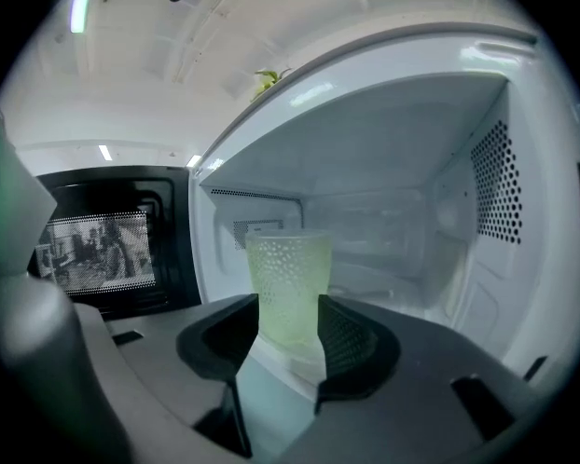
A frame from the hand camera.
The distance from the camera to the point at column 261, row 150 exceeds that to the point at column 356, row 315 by 4.1 cm.
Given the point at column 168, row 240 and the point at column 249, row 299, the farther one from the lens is the point at column 168, row 240.
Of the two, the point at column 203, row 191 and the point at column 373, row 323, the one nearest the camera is the point at column 373, row 323.
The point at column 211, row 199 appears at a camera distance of 19.6 cm.
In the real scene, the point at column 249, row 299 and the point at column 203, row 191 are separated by 17.5 cm, point to point.
